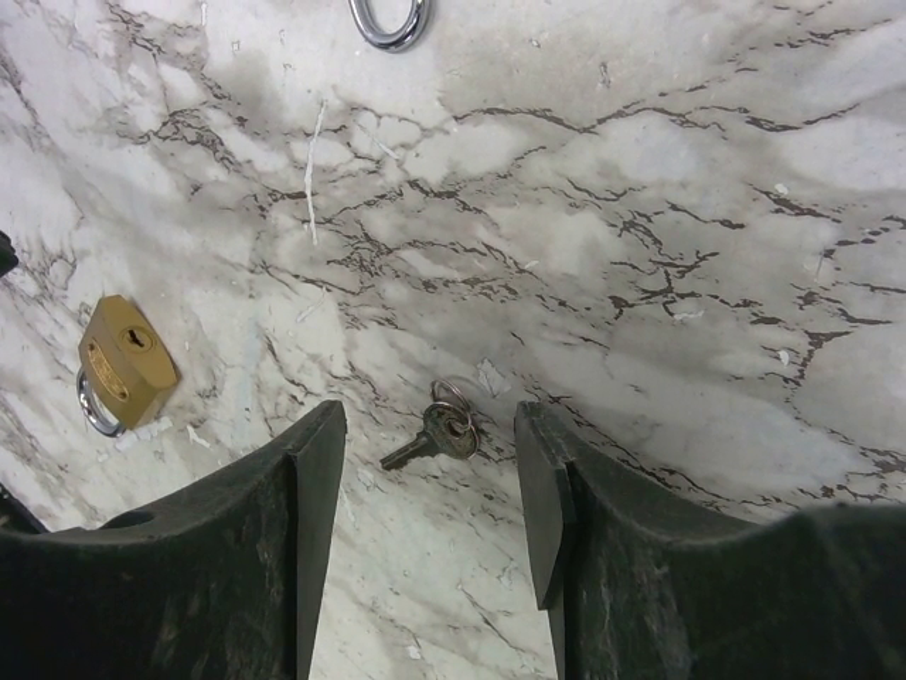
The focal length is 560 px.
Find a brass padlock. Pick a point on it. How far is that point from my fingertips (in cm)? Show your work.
Where the fingertips would meet: at (430, 411), depth ≈ 14.9 cm
Brass padlock: at (128, 374), depth ≈ 23.0 cm
Forward = object depth − fingertip depth = 23.0 − 14.9 = 8.1 cm
Right of the fingertips ≈ -13.0 cm
Down from the fingertips ≈ -0.5 cm
Total distance = √(forward² + right² + down²) = √(8.1² + (-13.0)² + (-0.5)²) = 15.3 cm
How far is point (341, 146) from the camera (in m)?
0.163
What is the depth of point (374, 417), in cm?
18.7
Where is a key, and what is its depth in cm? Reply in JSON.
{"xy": [448, 432], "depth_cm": 17.0}
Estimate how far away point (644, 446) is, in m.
0.141
